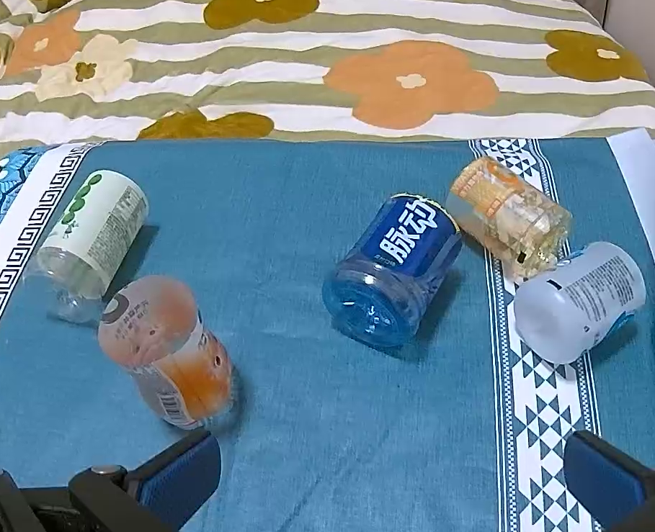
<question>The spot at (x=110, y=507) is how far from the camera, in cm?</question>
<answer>The z-distance from the camera to the spot at (x=110, y=507) is 7.7 cm.</answer>
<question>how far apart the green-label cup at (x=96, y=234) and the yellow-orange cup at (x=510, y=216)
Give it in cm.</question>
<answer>Between the green-label cup at (x=96, y=234) and the yellow-orange cup at (x=510, y=216), the distance is 29.6 cm.</answer>
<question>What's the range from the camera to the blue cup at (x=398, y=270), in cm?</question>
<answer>In camera coordinates, the blue cup at (x=398, y=270) has a depth of 32.0 cm.</answer>
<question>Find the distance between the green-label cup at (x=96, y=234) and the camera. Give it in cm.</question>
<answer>The distance between the camera and the green-label cup at (x=96, y=234) comes out to 37.0 cm.</answer>
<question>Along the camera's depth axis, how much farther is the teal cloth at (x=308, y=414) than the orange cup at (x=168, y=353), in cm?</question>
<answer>With the orange cup at (x=168, y=353) set to zero depth, the teal cloth at (x=308, y=414) sits at 6.2 cm.</answer>
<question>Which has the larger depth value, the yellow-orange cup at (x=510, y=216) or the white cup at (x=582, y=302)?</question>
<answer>Between the white cup at (x=582, y=302) and the yellow-orange cup at (x=510, y=216), the one that lies farther from the camera is the yellow-orange cup.</answer>
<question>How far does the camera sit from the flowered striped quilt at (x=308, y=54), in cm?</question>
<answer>Seen from the camera, the flowered striped quilt at (x=308, y=54) lies at a depth of 95.7 cm.</answer>
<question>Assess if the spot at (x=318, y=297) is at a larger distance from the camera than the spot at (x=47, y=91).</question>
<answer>Nope</answer>
